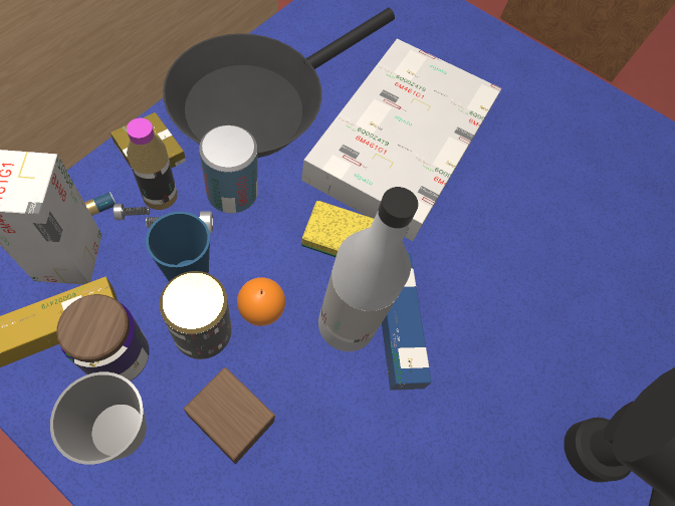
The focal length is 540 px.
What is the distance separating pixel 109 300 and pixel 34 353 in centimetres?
16.4

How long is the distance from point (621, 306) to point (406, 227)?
471 mm

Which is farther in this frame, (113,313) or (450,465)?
(450,465)

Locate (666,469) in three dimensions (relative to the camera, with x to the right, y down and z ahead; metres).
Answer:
(0.126, 0.083, 0.214)

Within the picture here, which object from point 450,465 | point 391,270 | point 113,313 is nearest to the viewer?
point 391,270

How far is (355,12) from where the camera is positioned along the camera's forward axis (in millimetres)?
978

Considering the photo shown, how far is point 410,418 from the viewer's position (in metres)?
0.66

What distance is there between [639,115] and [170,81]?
78.1cm

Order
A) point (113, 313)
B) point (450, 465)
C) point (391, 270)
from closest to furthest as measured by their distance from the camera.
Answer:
1. point (391, 270)
2. point (113, 313)
3. point (450, 465)

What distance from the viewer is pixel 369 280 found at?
512mm

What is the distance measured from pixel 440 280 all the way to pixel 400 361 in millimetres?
151

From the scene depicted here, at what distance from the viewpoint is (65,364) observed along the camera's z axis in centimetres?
63.5

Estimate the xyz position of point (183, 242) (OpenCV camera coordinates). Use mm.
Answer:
(-198, -14, 677)

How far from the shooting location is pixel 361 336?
2.089ft

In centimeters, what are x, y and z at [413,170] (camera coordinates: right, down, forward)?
(10.7, -11.8, 76.8)

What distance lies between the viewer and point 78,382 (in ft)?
1.78

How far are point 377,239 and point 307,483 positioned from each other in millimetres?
317

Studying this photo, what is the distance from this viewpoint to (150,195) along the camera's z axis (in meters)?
0.71

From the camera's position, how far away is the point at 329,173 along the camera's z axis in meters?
0.75

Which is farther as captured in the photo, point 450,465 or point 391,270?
point 450,465

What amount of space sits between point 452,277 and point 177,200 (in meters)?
0.41

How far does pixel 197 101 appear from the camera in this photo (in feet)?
2.74
